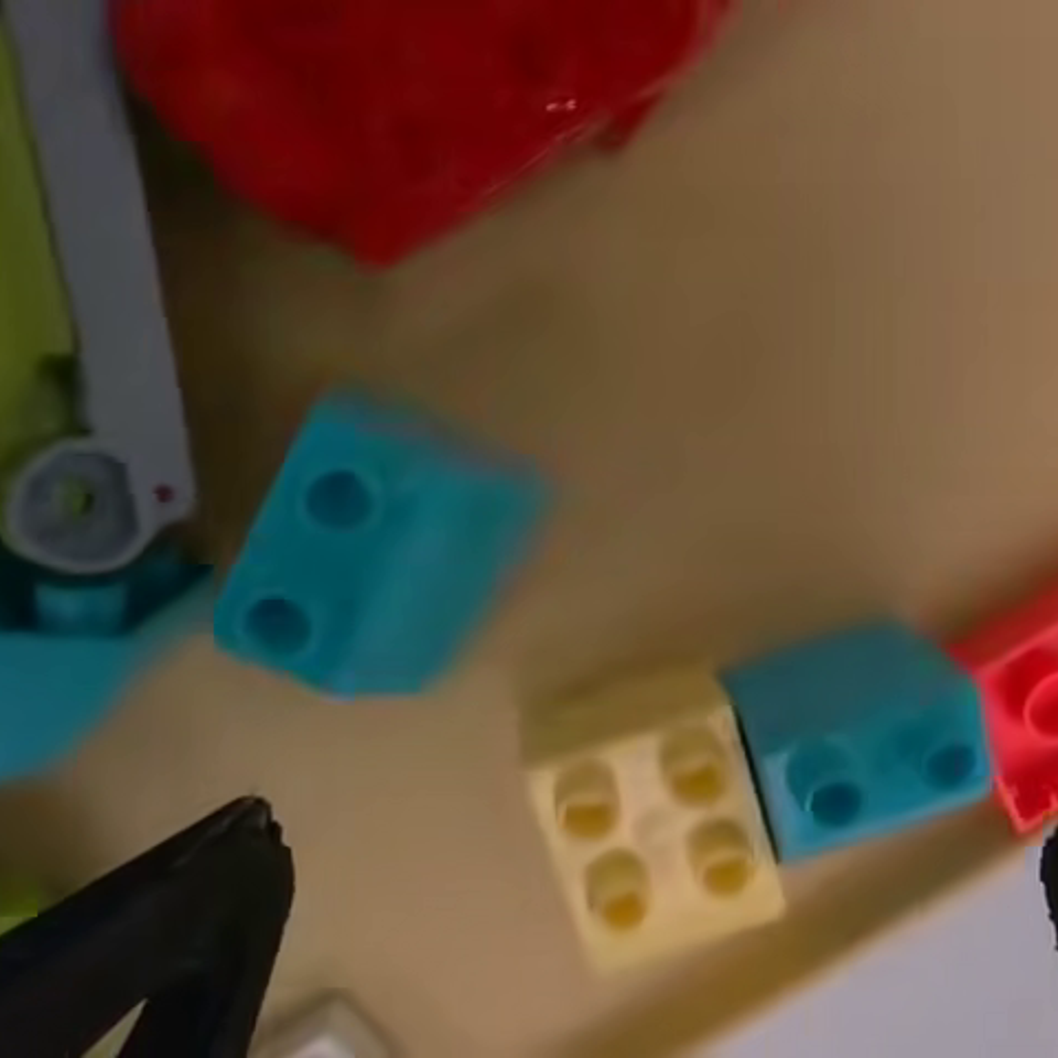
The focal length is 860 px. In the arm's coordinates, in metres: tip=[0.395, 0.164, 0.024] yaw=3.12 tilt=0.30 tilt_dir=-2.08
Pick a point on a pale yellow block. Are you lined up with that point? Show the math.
Pale yellow block: pixel (644, 799)
Going straight down, the gripper lands at: (627, 730)
Gap right in the picture: about 0.002 m
Gap up in the picture: about -0.010 m
Picture right, in the arm's axes = (cos(yaw), sin(yaw)) = (cos(3.12), sin(3.12)) = (-1.000, 0.022)
Picture up, in the arm's axes = (-sin(yaw), cos(yaw)) = (-0.022, -1.000)
Move = gap right * picture right + gap up * picture up = 0.002 * (-1.000, 0.022) + (-0.010) * (-0.022, -1.000) = (-0.002, 0.010) m
Target = tip + move = (0.395, 0.164) + (-0.002, 0.010) = (0.393, 0.174) m
Distance to move = sqrt((-0.002)^2 + 0.010^2) = 0.010 m
Lined up (within 0.02 m)? 0.010 < 0.02, so yes
